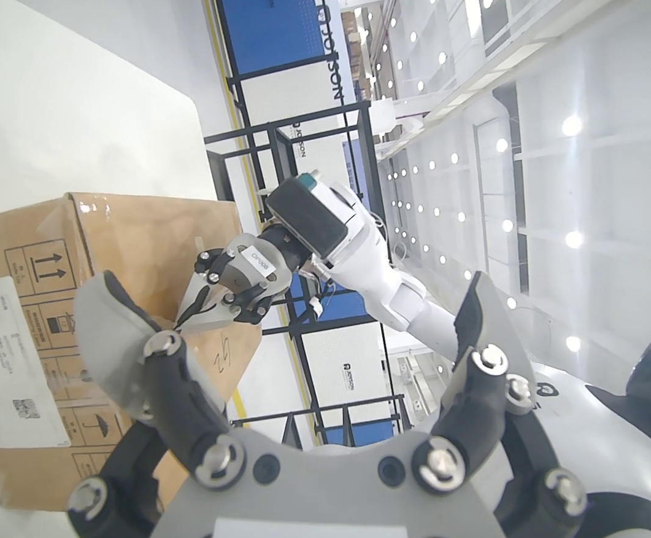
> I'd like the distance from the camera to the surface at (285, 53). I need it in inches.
That's 107.7 in.
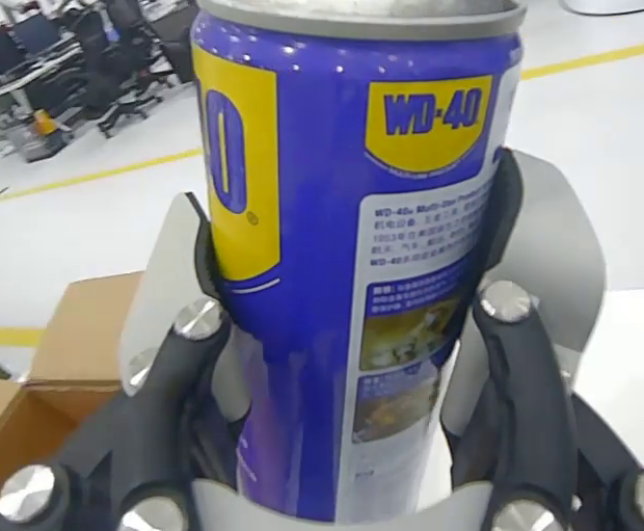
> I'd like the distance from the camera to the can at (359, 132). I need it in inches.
That's 2.9 in.
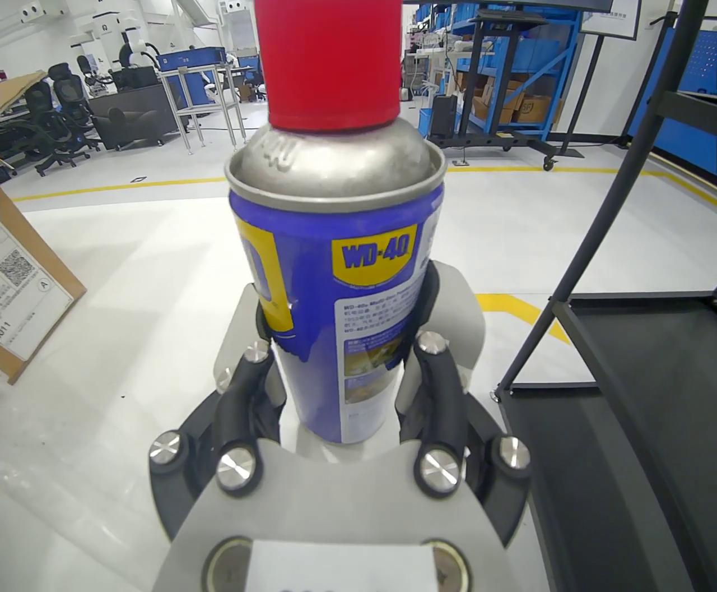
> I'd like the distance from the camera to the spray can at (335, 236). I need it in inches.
That's 2.6 in.
